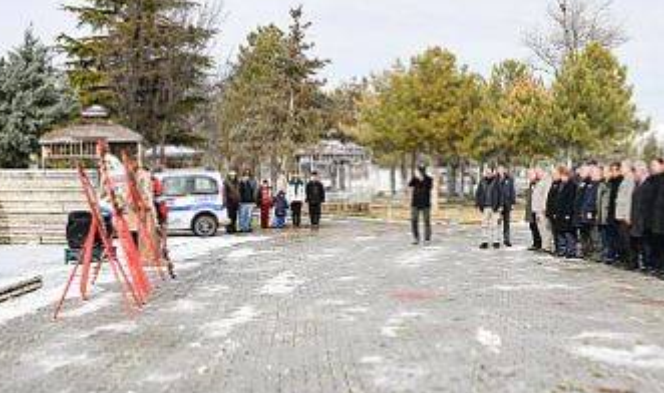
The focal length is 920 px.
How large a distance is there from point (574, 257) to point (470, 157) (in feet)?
106

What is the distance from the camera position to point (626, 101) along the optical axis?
38359mm

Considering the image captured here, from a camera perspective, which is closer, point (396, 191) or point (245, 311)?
point (245, 311)

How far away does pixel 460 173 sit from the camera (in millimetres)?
64649

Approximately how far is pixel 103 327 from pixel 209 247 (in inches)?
414

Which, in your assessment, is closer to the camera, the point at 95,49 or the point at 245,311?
the point at 245,311

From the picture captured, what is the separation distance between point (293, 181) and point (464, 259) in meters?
13.2

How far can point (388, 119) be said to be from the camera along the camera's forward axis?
4759 centimetres

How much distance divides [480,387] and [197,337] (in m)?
3.47

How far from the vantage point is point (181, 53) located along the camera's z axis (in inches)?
1450

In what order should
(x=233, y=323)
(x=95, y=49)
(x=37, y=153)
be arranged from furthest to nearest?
(x=95, y=49) > (x=37, y=153) > (x=233, y=323)

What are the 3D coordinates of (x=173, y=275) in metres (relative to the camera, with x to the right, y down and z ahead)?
(-2.48, 1.24, 14.91)

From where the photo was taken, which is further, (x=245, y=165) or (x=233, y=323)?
(x=245, y=165)

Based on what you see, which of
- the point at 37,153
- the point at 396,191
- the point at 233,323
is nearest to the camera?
the point at 233,323

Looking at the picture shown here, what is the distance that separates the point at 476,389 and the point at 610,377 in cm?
116

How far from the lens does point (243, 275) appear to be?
49.2ft

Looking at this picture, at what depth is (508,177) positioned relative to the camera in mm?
20674

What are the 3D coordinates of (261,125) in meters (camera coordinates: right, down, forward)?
(-3.45, -3.55, 46.23)

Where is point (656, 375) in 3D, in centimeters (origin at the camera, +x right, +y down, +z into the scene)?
(260, 144, 727)

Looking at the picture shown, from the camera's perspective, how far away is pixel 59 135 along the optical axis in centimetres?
2581

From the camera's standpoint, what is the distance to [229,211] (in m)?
25.3

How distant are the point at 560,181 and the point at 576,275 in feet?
13.9

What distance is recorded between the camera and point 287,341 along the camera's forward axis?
356 inches
